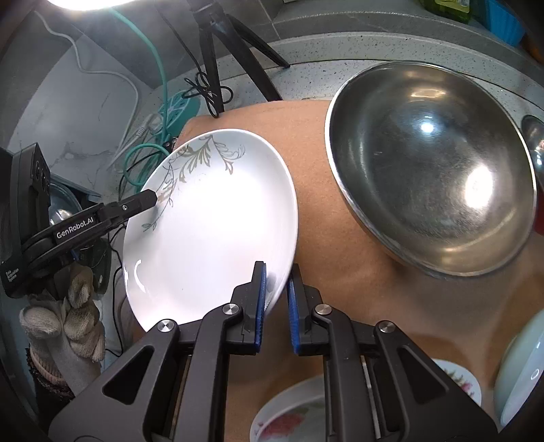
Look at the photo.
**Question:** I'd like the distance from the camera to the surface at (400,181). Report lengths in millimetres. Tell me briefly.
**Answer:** 118 mm from the camera.

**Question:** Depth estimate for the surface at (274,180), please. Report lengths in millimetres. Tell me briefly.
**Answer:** Depth: 142 mm.

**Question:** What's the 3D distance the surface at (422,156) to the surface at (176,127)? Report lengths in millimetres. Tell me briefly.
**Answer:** The distance is about 367 mm.

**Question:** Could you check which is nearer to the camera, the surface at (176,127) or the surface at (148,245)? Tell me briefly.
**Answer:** That would be the surface at (148,245).

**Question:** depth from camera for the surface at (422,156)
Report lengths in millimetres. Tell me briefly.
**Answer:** Maybe 118 mm.

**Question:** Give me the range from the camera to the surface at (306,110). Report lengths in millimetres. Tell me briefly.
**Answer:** It's about 201 mm away.

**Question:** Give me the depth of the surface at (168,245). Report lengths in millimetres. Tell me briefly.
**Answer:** 183 mm from the camera.

